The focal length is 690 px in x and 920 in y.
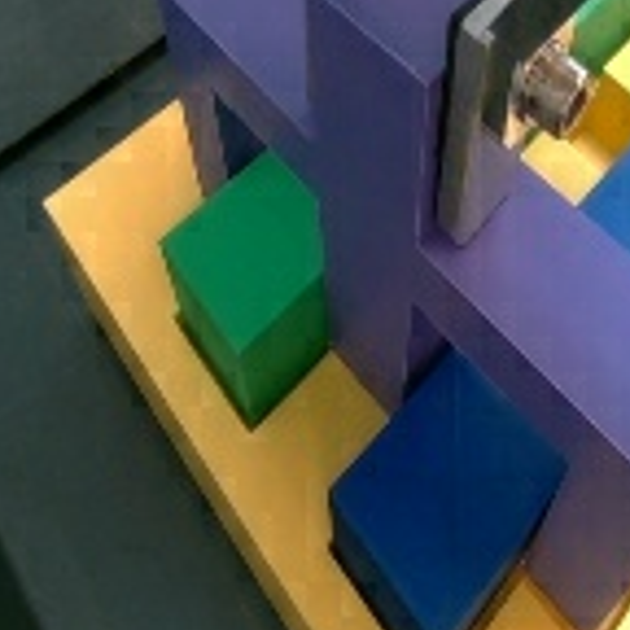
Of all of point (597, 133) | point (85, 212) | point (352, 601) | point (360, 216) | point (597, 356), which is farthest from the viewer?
point (597, 133)

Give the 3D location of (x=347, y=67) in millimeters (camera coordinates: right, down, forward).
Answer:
(6, -36, 130)

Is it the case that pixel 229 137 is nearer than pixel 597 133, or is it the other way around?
pixel 229 137

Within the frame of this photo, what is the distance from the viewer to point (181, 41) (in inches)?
7.46

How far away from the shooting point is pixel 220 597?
23.4cm

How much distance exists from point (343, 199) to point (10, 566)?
16.2 cm

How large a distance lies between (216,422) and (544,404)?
0.331 ft

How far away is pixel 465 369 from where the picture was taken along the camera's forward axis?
174mm

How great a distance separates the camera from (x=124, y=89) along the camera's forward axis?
33.3 cm

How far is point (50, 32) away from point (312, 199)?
7.20 inches

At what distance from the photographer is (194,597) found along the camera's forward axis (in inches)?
9.24

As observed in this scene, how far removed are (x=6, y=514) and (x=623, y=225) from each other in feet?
0.715

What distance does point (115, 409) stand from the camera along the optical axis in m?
0.264

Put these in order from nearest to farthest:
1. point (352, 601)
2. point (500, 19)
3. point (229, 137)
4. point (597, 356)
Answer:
point (500, 19) → point (597, 356) → point (352, 601) → point (229, 137)

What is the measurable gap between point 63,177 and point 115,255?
102mm

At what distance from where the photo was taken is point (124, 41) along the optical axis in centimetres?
32.8

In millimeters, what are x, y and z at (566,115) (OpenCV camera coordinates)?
(43, -25, 112)

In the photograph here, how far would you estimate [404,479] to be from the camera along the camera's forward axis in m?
0.163

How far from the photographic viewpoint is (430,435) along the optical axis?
0.548 feet

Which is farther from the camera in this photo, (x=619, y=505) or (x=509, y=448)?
(x=509, y=448)

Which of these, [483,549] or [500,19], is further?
[483,549]

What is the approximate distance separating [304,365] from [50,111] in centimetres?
18.2

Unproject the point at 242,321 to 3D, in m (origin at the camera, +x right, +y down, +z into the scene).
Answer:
(-0.018, 0.001, 0.179)
